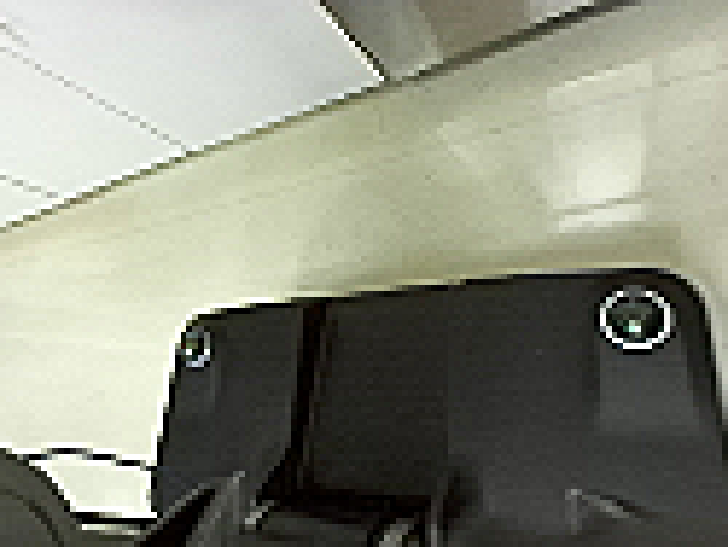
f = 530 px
Q1. Which sits closer to the camera, the spot at pixel <579, 317> or the spot at pixel <154, 66>, in this frame? Tell me briefly.
A1. Should be the spot at pixel <579, 317>.

Q2. Which sits closer to the camera, the spot at pixel <643, 119> or the spot at pixel <410, 200>, in this frame? Tell me briefly.
A2. Should be the spot at pixel <643, 119>.

Q3. Which sits closer to the camera, the spot at pixel <585, 386> or the spot at pixel <515, 125>, in this frame? Tell me briefly.
A3. Should be the spot at pixel <585, 386>.

Q4. The spot at pixel <200, 78> — depth? Tell me briefly.
A4. Close to 34.5 inches.

Q5. What's the distance between the spot at pixel <643, 119> and the spot at pixel <515, 125>? Tell me briefly.
A5. Roughly 7.3 inches.

Q6. How far off is the spot at pixel <154, 66> from the spot at pixel <585, 386>? Tell me briefly.
A6. Looks like 31.1 inches.

